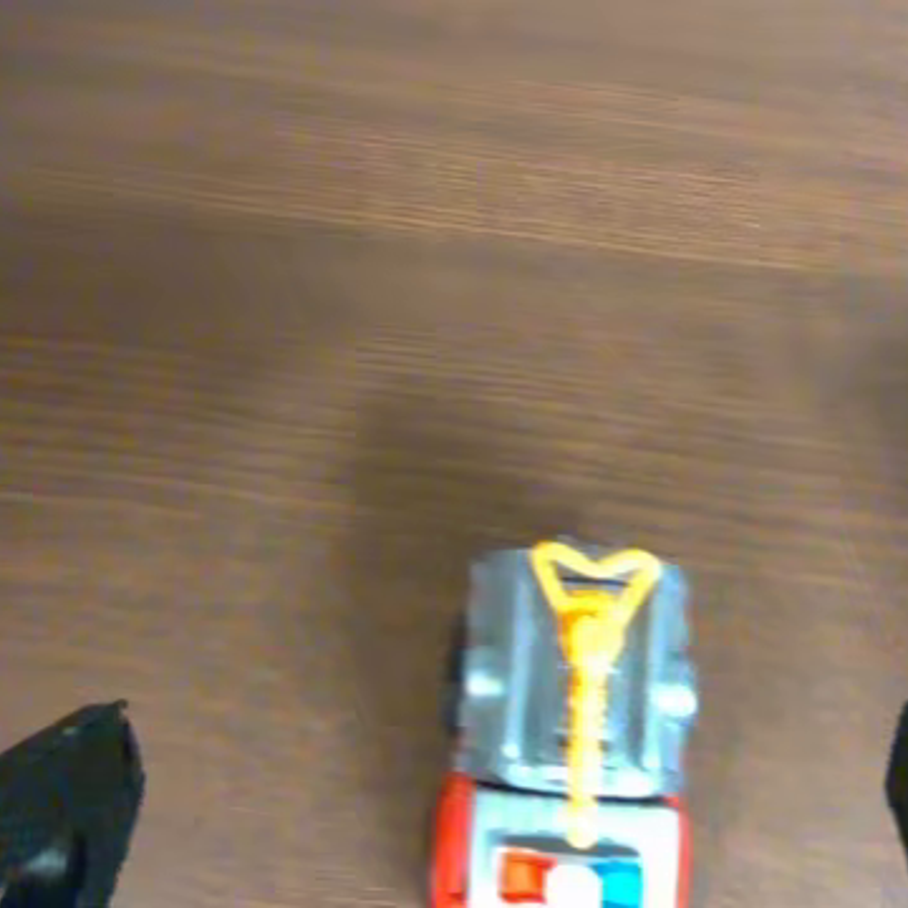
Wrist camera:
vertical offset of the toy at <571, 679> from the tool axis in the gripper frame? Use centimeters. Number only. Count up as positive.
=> -4.2
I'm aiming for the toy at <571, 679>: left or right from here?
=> right
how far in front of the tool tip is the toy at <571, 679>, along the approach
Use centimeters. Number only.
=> 5.8
